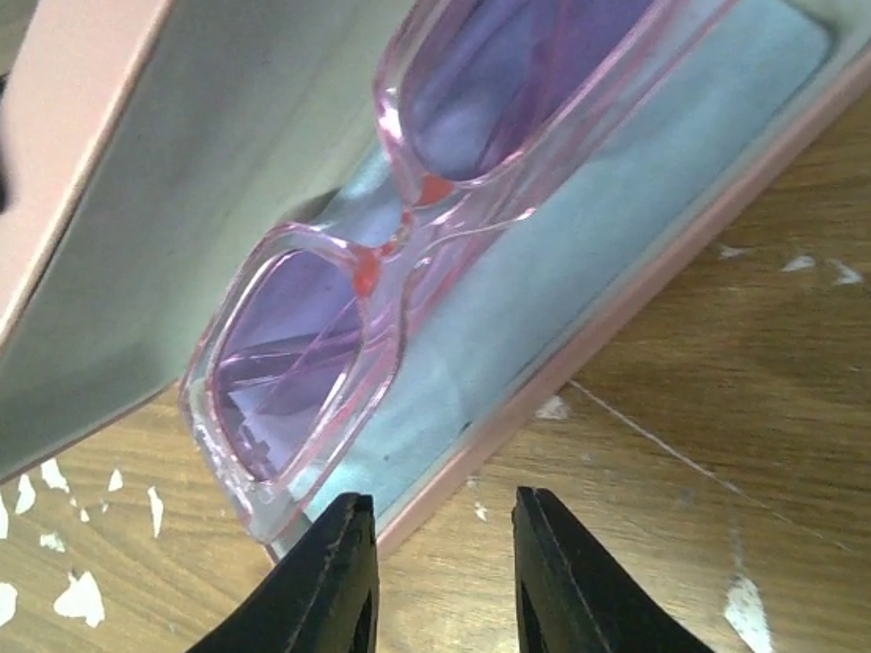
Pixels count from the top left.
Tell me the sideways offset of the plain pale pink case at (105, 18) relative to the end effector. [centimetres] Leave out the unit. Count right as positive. -3.8
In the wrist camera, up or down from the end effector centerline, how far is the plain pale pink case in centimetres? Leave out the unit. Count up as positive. 7.2
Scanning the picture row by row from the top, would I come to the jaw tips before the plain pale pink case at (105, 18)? no
